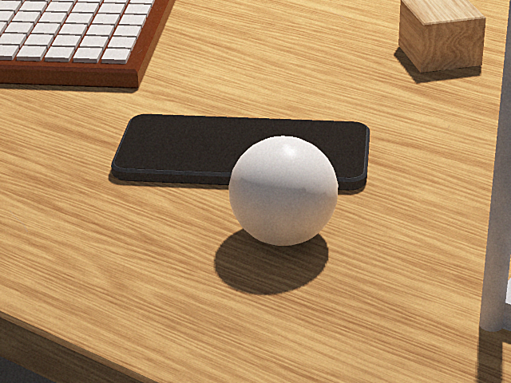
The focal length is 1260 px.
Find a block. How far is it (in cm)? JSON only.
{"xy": [441, 33], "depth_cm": 82.4}
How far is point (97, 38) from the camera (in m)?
0.851
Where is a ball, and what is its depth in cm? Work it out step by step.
Position in the image: (283, 191)
Endpoints: (228, 191), (337, 191)
Apparent size = 337 - 228 = 109 px
Physical size: about 5.5 cm
Depth = focal length * physical size / apparent size = 1260 * 5.5 / 109 = 63.6 cm
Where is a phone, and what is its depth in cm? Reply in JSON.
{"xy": [224, 143], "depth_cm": 74.1}
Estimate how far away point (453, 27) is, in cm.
82.3
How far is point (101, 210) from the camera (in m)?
0.695
